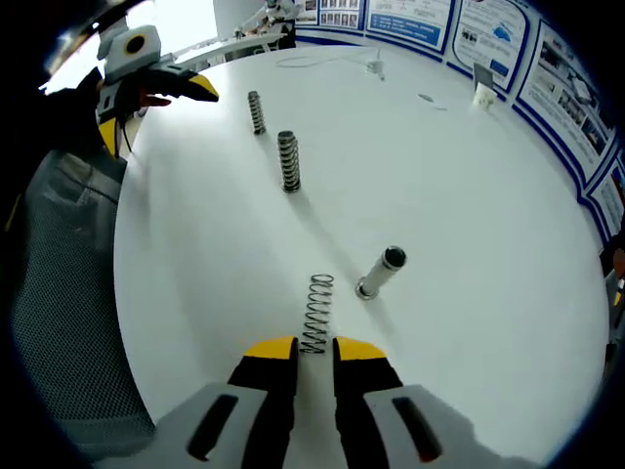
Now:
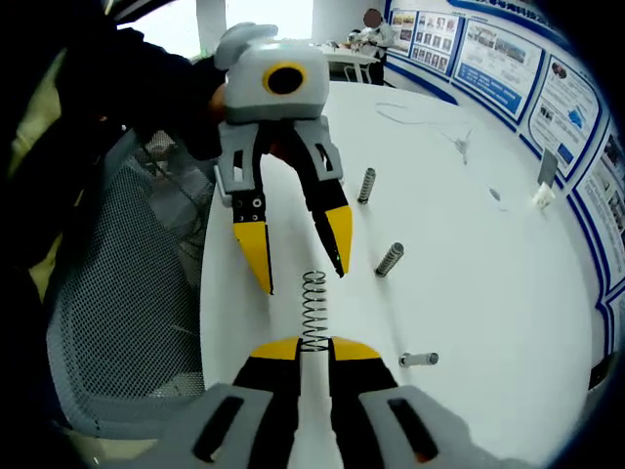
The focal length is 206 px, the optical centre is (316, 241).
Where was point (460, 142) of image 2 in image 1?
[372, 63]
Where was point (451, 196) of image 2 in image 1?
[371, 104]
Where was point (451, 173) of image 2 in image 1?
[367, 88]
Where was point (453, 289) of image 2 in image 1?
[405, 185]
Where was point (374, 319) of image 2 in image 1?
[299, 248]
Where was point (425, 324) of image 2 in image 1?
[380, 235]
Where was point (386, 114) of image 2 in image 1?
[287, 66]
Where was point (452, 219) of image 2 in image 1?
[377, 121]
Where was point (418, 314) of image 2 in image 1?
[364, 224]
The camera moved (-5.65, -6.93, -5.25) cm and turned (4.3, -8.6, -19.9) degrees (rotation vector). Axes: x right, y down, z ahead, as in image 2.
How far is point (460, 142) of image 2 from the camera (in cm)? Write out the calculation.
Same point in image 1: (372, 63)
Lens distortion: too large to triangulate
Depth by eye ~ 40.0 cm
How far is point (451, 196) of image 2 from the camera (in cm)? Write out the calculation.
Same point in image 1: (371, 104)
Lens distortion: too large to triangulate
Depth by eye ~ 32.2 cm
